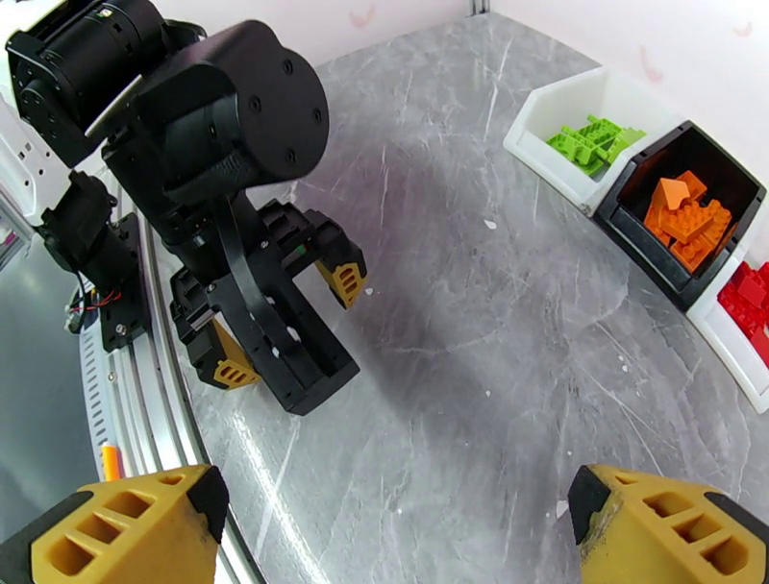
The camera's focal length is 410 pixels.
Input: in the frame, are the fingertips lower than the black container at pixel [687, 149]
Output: Yes.
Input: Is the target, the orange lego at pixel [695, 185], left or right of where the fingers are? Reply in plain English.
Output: To line up with the orange lego at pixel [695, 185], the gripper must shift right.
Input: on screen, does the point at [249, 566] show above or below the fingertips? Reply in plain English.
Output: The point at [249, 566] appears below the fingertips in the photo.
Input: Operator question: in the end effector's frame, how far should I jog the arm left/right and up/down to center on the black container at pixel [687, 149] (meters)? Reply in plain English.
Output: To center the black container at pixel [687, 149] on the tool axis, the gripper moves 0.318 m right and 0.078 m up.
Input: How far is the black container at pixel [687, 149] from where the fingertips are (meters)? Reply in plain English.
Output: The Euclidean distance from the gripper fingertips to the black container is 0.445 m.
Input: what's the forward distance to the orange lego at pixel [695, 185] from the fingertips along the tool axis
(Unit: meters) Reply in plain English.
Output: For the fingertips to be even with the orange lego at pixel [695, 185], the arm must advance 0.289 m.
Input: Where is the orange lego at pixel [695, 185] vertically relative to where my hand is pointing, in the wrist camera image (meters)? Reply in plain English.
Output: On the wrist cam picture, the orange lego at pixel [695, 185] is away from where the fingers aim, vertically, by 0.040 m up.
